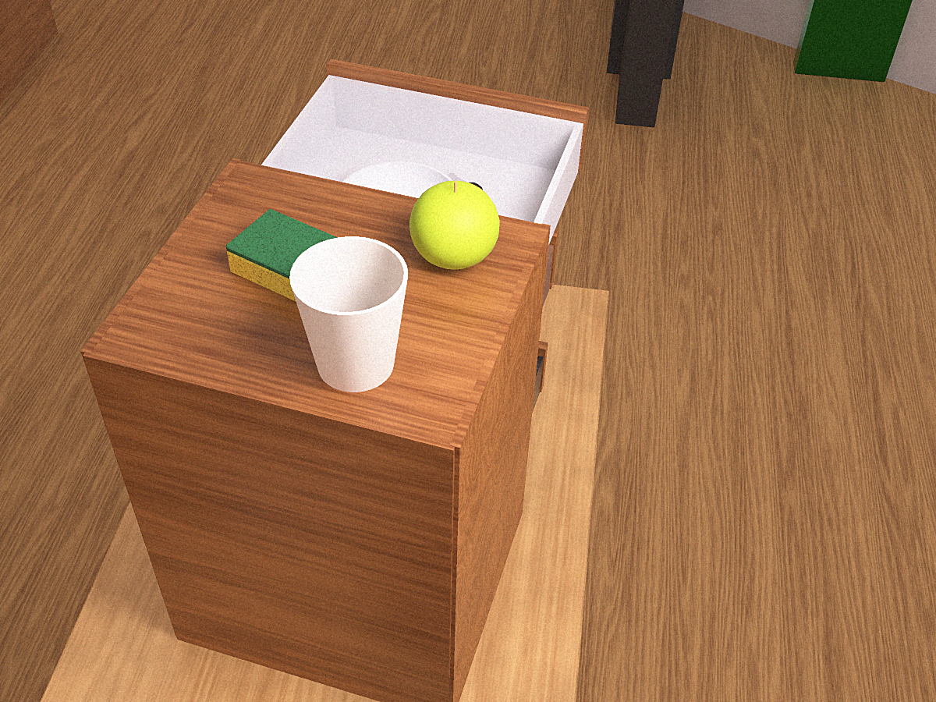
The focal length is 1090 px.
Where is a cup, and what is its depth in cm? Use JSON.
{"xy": [351, 287], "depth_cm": 87.7}
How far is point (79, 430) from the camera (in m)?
2.405
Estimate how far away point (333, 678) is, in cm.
116.7
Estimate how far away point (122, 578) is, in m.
1.272
